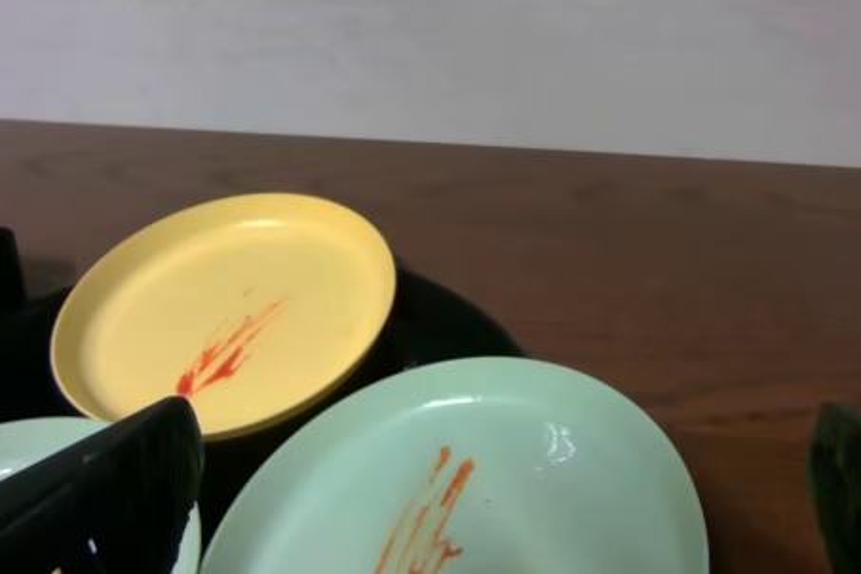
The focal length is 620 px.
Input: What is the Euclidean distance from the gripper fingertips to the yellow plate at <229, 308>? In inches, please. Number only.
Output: 13.0
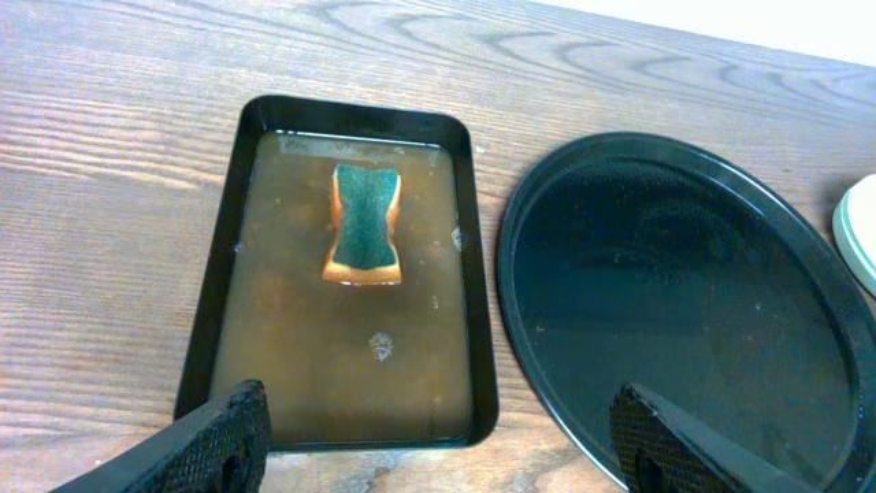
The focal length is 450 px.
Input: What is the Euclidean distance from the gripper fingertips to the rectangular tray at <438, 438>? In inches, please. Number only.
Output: 8.7
